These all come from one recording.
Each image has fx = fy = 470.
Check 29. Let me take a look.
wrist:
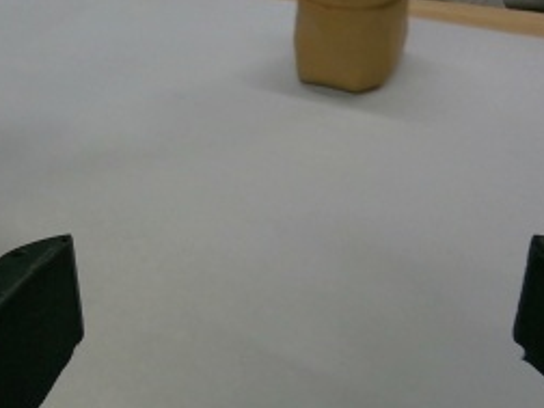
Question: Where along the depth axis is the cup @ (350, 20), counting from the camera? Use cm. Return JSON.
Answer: {"value_cm": 27.1}

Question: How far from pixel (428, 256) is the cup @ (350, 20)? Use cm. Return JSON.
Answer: {"value_cm": 14.4}

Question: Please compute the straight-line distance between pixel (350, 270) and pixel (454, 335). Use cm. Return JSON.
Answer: {"value_cm": 4.8}

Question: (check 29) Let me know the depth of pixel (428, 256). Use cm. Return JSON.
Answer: {"value_cm": 20.8}

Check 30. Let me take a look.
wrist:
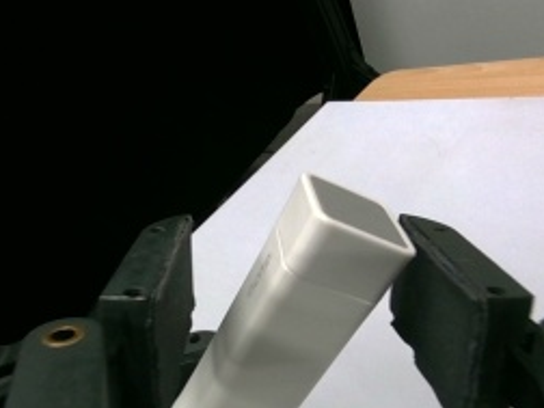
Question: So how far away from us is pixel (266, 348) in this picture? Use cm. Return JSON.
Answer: {"value_cm": 8.8}

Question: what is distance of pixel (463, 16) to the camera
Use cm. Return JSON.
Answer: {"value_cm": 147.4}

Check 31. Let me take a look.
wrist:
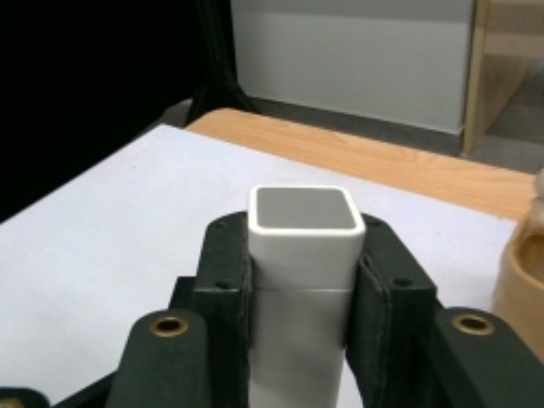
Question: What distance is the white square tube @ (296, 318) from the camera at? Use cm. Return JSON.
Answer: {"value_cm": 8.7}

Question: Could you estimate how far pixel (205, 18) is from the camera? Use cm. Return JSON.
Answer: {"value_cm": 144.3}

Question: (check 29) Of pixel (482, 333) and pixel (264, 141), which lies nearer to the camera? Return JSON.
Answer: {"value": "pixel (482, 333)"}

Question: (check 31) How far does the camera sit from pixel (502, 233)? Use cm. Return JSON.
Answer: {"value_cm": 35.0}

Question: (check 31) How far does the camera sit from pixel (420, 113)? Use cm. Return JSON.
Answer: {"value_cm": 153.8}

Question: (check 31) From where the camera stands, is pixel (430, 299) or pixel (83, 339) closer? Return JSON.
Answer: {"value": "pixel (430, 299)"}

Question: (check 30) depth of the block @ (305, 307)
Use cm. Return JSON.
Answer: {"value_cm": 8.4}

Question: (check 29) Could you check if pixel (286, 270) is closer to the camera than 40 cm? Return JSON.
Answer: {"value": true}

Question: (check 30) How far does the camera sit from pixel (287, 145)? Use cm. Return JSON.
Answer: {"value_cm": 50.9}

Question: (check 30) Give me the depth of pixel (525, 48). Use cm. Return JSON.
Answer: {"value_cm": 142.5}

